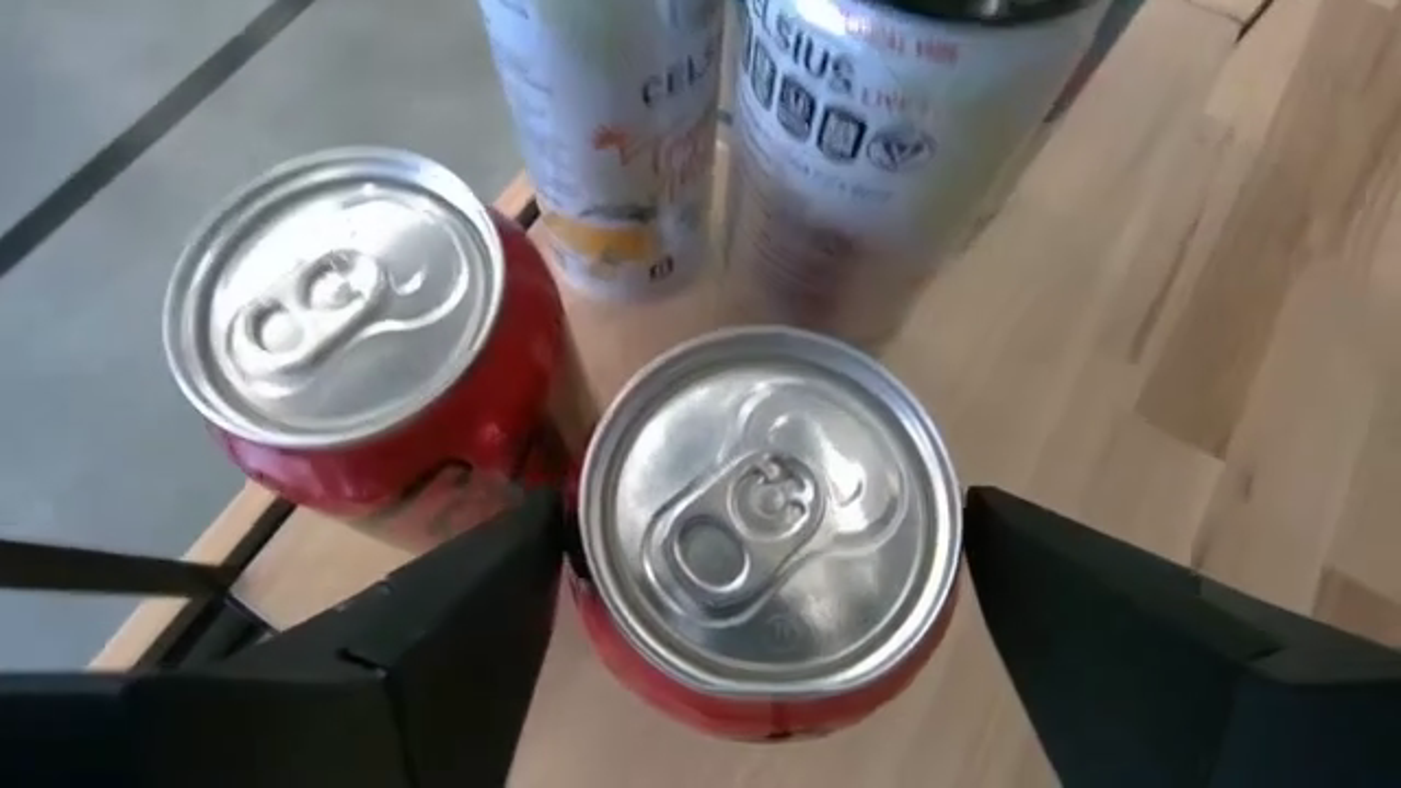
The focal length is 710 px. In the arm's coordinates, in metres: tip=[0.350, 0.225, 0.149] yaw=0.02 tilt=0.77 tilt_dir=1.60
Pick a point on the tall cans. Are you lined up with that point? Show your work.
Tall cans: at (898, 110)
Going straight down, the gripper lands at: (771, 524)
Error right in the picture ~ 0.019 m
Error up in the picture ~ 0.054 m
Picture right, in the arm's axes = (cos(yaw), sin(yaw)) = (cos(0.02), sin(0.02)) = (1.000, 0.020)
Picture up, in the arm's axes = (-sin(yaw), cos(yaw)) = (-0.020, 1.000)
Move = error right * picture right + error up * picture up = 0.019 * (1.000, 0.020) + 0.054 * (-0.020, 1.000) = (0.018, 0.054) m
New position = tip + move = (0.350, 0.225) + (0.018, 0.054) = (0.368, 0.279) m
Distance to move = sqrt(0.018**2 + 0.054**2) = 0.057 m
Lined up (within 0.02 m)? 0.057 >= 0.02, so no
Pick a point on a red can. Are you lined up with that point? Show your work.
Red can: at (767, 526)
Going straight down, the gripper lands at: (771, 524)
Error right in the picture ~ -0.001 m
Error up in the picture ~ -0.006 m
Picture right, in the arm's axes = (cos(yaw), sin(yaw)) = (cos(0.02), sin(0.02)) = (1.000, 0.020)
Picture up, in the arm's axes = (-sin(yaw), cos(yaw)) = (-0.020, 1.000)
Move = error right * picture right + error up * picture up = -0.001 * (1.000, 0.020) + (-0.006) * (-0.020, 1.000) = (-0.001, -0.006) m
New position = tip + move = (0.350, 0.225) + (-0.001, -0.006) = (0.349, 0.219) m
Distance to move = sqrt((-0.001)**2 + (-0.006)**2) = 0.006 m
Lined up (within 0.02 m)? 0.006 < 0.02, so yes
